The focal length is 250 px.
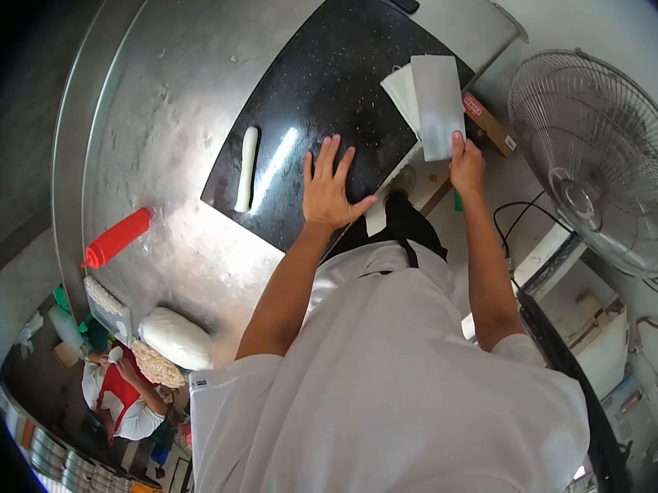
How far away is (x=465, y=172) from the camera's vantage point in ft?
1.242

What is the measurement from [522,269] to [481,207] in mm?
351

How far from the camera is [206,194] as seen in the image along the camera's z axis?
1.668 feet

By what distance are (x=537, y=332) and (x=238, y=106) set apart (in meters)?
0.885

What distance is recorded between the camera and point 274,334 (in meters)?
0.276

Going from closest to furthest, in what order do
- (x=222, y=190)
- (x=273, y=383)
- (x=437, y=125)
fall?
(x=273, y=383) < (x=437, y=125) < (x=222, y=190)

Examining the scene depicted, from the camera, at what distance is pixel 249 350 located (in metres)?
0.255

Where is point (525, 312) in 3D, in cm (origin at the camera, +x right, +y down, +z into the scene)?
(55.1, 18.6, 53.4)

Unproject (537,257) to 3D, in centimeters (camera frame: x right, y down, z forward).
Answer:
(59.1, 2.8, 54.0)

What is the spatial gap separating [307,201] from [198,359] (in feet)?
1.995

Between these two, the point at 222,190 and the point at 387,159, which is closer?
the point at 387,159

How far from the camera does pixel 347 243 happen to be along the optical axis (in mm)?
1222

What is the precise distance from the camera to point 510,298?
326mm

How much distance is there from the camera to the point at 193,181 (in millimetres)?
511

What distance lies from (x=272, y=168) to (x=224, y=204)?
0.132 m

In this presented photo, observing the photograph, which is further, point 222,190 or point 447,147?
point 222,190

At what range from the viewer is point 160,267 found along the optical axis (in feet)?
2.104

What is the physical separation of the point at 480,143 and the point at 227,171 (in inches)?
35.87

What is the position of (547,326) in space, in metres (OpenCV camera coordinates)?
(0.542, 0.200, 0.431)

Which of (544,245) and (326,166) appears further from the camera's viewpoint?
(544,245)

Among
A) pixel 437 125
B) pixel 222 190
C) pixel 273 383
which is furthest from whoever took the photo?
pixel 222 190

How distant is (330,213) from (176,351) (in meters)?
0.650

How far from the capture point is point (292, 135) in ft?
1.417
